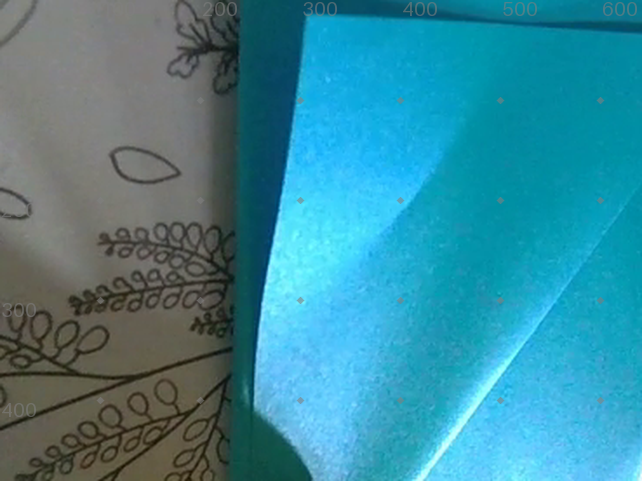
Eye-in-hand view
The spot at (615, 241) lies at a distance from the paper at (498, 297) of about 2.9 centimetres.
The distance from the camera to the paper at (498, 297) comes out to 10.0 centimetres.
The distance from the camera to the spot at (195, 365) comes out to 7.5 centimetres.
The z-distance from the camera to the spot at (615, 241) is 11.5 centimetres.
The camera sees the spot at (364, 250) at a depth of 8.4 centimetres.
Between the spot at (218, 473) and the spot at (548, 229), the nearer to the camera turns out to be the spot at (218, 473).
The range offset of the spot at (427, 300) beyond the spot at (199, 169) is 2.1 centimetres.
